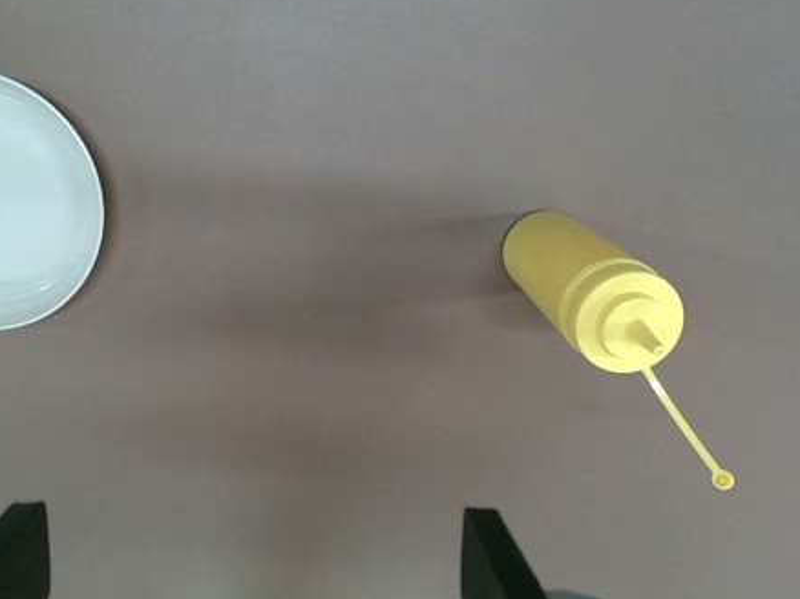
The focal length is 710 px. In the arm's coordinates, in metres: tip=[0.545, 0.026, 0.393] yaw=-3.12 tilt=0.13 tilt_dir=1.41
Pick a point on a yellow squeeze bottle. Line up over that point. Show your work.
Yellow squeeze bottle: pixel (618, 311)
Where the gripper would land: (300, 220)
Offset right in the picture: about 0.178 m
Offset up in the picture: about -0.021 m
Picture right, in the arm's axes = (cos(yaw), sin(yaw)) = (cos(-3.12), sin(-3.12)) = (-1.000, -0.022)
Picture up, in the arm's axes = (-sin(yaw), cos(yaw)) = (0.022, -1.000)
Move = offset right * picture right + offset up * picture up = 0.178 * (-1.000, -0.022) + (-0.021) * (0.022, -1.000) = (-0.178, 0.017) m
Goal = tip + move = (0.545, 0.026) + (-0.178, 0.017) = (0.367, 0.043) m
Distance to move = sqrt((-0.178)^2 + 0.017^2) = 0.179 m
Lined up before the move (within 0.02 m)? 0.179 >= 0.02, so no
